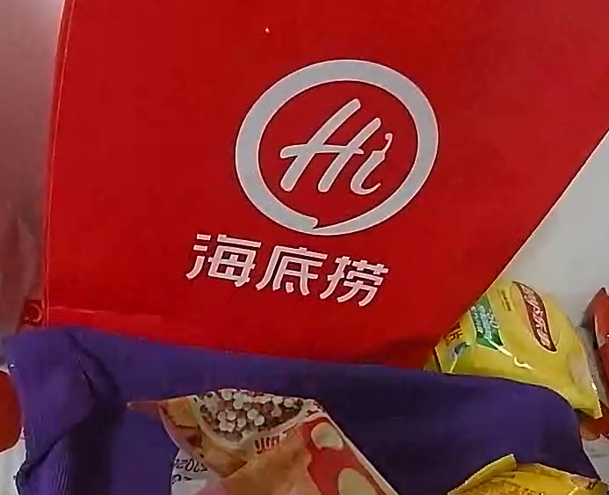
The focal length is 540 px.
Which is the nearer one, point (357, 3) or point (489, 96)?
point (357, 3)

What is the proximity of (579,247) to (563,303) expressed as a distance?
80 mm

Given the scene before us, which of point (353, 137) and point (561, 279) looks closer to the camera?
point (353, 137)

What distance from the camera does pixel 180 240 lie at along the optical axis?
234mm

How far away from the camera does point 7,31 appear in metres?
0.24

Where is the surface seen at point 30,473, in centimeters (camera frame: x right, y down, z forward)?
(-11.6, 8.9, 19.2)

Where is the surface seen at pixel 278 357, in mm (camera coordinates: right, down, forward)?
(-14, 58, 284)

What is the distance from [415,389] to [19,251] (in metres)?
0.24

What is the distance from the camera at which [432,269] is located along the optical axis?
271mm

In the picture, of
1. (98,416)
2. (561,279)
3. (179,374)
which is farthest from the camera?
(561,279)

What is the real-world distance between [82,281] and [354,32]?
0.519ft

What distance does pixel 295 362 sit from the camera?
28.6 cm

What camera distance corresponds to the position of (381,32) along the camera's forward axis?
189 millimetres

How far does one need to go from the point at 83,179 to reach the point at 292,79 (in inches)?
3.48

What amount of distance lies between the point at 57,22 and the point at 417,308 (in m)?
0.25

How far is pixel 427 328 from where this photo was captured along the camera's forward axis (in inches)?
11.77

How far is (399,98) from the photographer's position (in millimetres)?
208

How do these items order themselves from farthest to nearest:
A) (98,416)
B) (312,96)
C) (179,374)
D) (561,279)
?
(561,279) → (179,374) → (98,416) → (312,96)

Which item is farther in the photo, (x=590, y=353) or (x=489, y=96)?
(x=590, y=353)

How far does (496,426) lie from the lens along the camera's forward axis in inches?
12.80

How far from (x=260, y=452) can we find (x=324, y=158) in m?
0.15

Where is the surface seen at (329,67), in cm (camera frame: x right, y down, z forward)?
(0.9, -6.8, 19.6)

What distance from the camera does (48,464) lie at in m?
0.19
